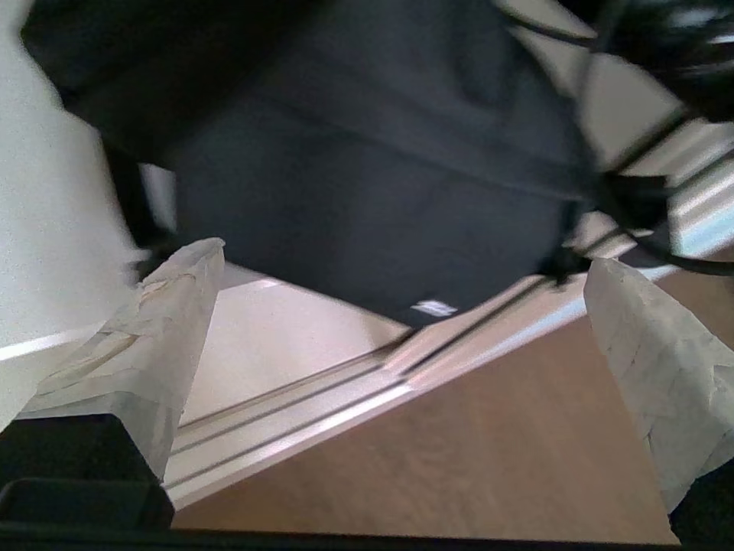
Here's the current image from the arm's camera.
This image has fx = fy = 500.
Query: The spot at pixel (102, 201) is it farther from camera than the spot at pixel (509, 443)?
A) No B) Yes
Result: A)
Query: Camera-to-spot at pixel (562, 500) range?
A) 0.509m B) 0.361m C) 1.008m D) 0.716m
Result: C)
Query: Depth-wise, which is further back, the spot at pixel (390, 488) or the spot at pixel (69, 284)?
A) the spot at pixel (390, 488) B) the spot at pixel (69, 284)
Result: A)
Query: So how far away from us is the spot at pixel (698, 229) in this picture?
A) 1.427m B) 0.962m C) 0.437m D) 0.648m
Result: C)
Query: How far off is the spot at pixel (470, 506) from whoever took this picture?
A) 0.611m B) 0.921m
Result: B)
